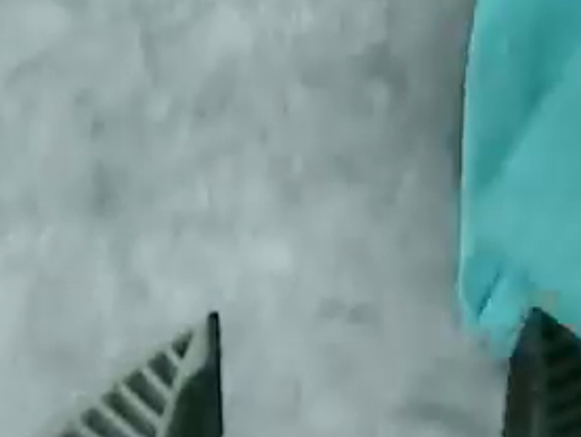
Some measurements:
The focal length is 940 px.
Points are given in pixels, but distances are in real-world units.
**For the log: distance between the spot at x=5, y=284 and the spot at x=225, y=221?**
2 in.

**What is the depth value of the spot at x=103, y=318?**
10 in.

**Compute the norm of the vector from the spot at x=221, y=284 to the spot at x=87, y=110.**
2 in.

**What is the distance between the camera and the spot at x=489, y=410?**
9 in.

**In the actual world, the spot at x=489, y=410 is how far from the spot at x=87, y=80?**
5 in.

**Report the depth value at the spot at x=221, y=284.**
9 in.

**What depth would a depth sensor at the camera report for the spot at x=5, y=284?**
10 in.

**What's the distance to the spot at x=225, y=221 from the camera position?**
9 in.

